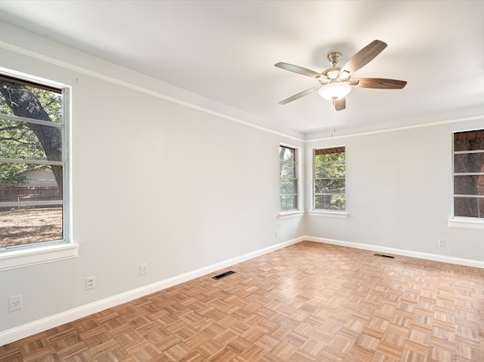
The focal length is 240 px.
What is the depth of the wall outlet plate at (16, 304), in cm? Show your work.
Endpoints: (15, 295), (15, 310)
Physical size ≈ 13.5 cm
Apparent size = 310 − 295 = 15 px
Depth = focal length × physical size / apparent size = 240 × 13.5 / 15 = 216.0 cm
